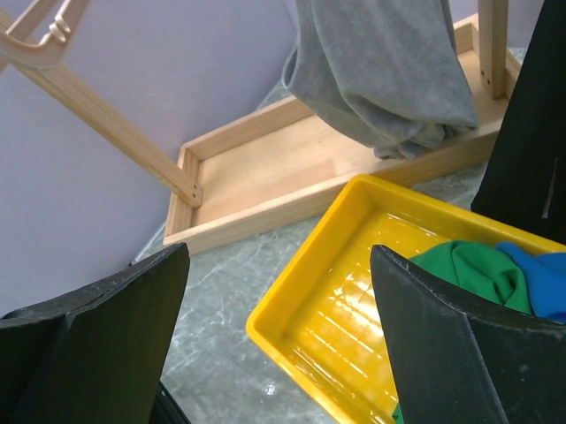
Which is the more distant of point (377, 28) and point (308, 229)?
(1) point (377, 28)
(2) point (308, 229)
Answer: 2
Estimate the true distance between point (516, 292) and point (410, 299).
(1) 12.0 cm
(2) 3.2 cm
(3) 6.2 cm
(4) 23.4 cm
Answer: 4
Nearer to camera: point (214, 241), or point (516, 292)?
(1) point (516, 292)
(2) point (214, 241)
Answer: 1
